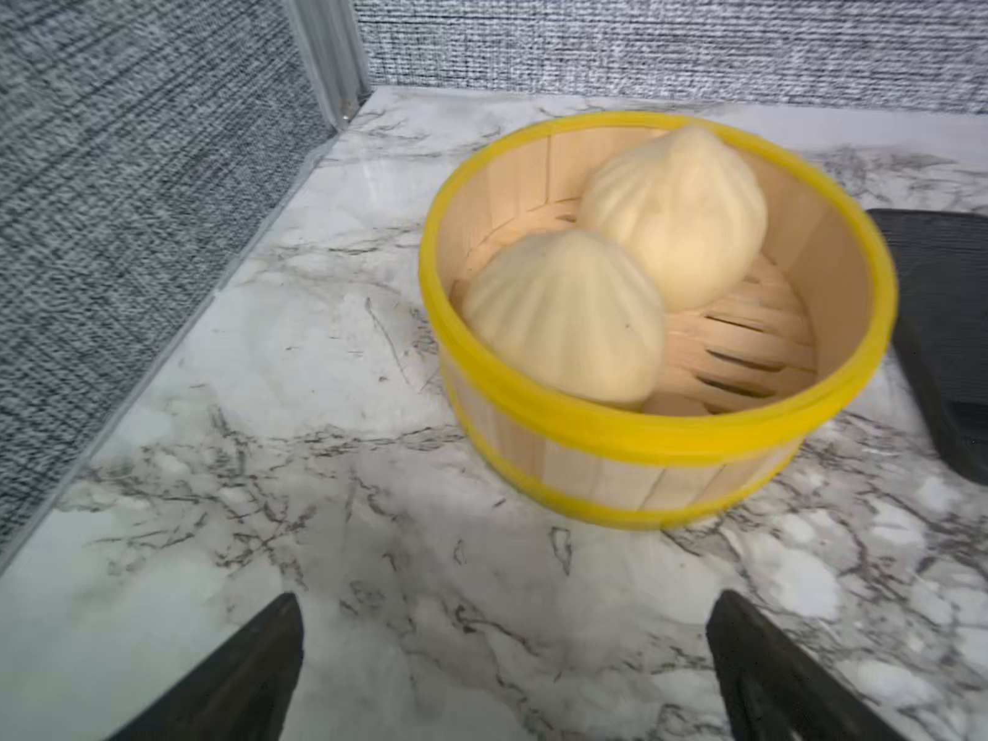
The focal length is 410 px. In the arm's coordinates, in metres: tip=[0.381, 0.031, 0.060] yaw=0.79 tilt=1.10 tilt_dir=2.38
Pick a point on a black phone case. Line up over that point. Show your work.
Black phone case: at (987, 348)
Going straight down, the gripper lands at: (505, 647)
Offset right in the picture: about 0.213 m
Offset up in the picture: about 0.102 m
Picture right, in the arm's axes = (cos(yaw), sin(yaw)) = (cos(0.79), sin(0.79)) = (0.704, 0.710)
Picture up, in the arm's axes = (-sin(yaw), cos(yaw)) = (-0.710, 0.704)
Move = offset right * picture right + offset up * picture up = 0.213 * (0.704, 0.710) + 0.102 * (-0.710, 0.704) = (0.078, 0.223) m
Goal = tip + move = (0.381, 0.031) + (0.078, 0.223) = (0.459, 0.254) m
Distance to move = sqrt(0.078^2 + 0.223^2) = 0.236 m
Lined up before the move (within 0.02 m)? 0.236 >= 0.02, so no
